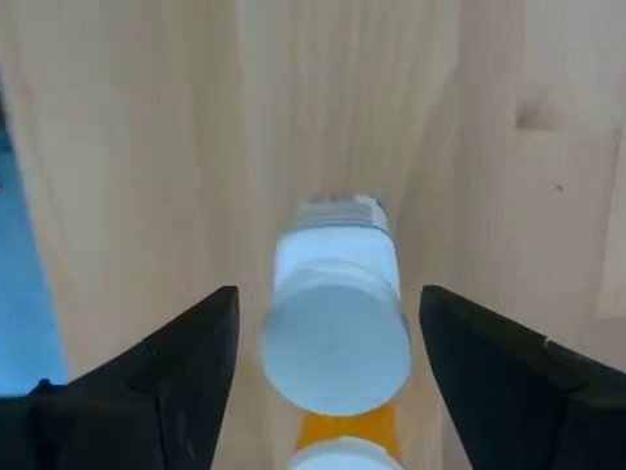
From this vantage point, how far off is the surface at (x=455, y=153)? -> 16.9 centimeters
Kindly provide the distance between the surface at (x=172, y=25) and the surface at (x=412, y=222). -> 12.7 centimeters
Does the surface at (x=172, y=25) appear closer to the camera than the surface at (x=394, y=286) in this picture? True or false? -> false
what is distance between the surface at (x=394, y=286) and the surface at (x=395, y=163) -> 7.8 centimeters
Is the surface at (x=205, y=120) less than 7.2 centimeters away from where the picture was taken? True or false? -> false
